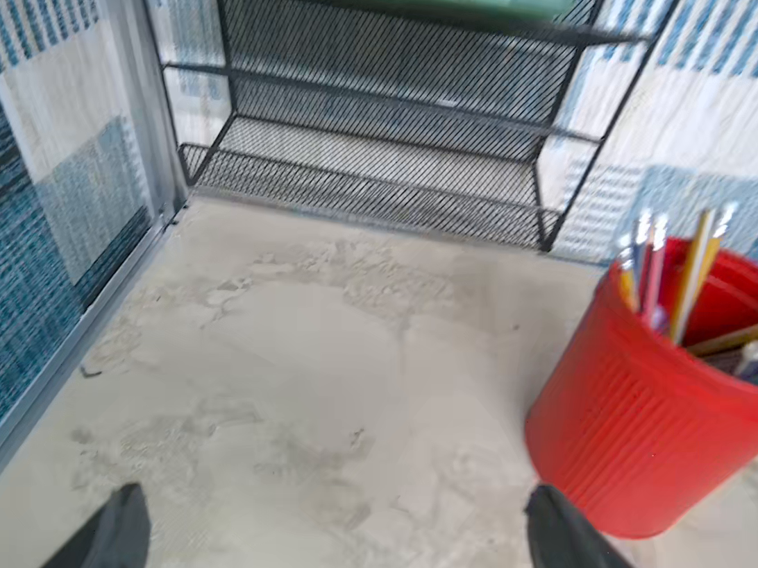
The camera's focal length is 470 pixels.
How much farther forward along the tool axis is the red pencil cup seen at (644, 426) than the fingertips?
11.4 centimeters
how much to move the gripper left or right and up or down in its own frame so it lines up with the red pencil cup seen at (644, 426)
right 15.7 centimeters, down 10.1 centimeters
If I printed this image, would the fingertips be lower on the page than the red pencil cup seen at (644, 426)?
yes
